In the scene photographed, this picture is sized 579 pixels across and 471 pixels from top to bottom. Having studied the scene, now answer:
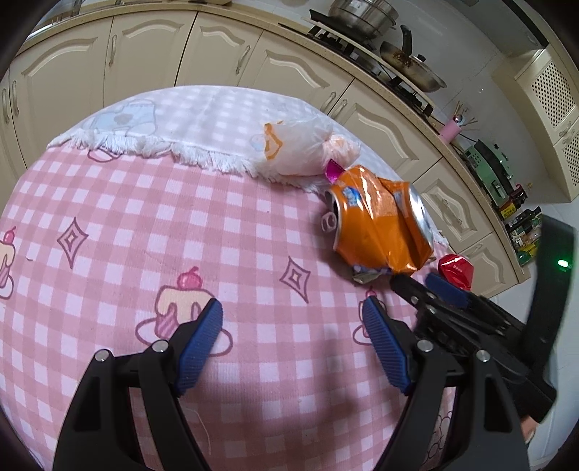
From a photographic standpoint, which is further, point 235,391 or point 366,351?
point 366,351

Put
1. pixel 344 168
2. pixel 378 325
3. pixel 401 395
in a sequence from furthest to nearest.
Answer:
pixel 344 168 > pixel 401 395 > pixel 378 325

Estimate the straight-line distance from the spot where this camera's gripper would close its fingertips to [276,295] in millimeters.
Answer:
17

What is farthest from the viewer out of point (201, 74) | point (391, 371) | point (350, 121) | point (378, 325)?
point (201, 74)

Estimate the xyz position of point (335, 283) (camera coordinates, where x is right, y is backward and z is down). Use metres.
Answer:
(0.035, -0.172, 0.032)

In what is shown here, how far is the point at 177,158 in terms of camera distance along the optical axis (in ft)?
0.523

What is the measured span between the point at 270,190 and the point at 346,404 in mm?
181

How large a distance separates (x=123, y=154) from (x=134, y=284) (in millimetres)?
114

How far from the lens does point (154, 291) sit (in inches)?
4.28

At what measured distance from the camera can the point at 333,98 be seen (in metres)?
0.658

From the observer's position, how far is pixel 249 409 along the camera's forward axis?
99mm

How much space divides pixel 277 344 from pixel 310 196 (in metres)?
0.137

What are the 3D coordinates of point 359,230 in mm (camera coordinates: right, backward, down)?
(47, -148, -8)

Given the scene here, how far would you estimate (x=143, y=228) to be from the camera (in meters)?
0.122

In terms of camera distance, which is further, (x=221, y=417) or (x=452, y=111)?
(x=452, y=111)

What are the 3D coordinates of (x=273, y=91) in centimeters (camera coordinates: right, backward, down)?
(-6.7, -72.6, -58.6)

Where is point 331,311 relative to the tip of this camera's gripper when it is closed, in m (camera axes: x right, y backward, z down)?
(0.030, -0.028, 0.016)

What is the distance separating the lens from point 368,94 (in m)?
0.594

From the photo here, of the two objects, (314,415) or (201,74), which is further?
(201,74)

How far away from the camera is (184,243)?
0.132 m

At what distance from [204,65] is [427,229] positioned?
3.612 feet

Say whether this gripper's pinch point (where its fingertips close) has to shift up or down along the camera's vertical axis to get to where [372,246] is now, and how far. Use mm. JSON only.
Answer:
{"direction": "up", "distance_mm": 32}

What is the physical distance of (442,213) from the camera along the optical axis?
29.00 inches

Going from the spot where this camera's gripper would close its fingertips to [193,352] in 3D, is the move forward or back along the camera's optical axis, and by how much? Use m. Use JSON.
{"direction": "back", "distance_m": 0.059}

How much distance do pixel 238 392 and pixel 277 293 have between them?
7.0cm

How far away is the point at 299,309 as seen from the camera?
147 millimetres

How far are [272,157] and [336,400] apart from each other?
0.187 meters
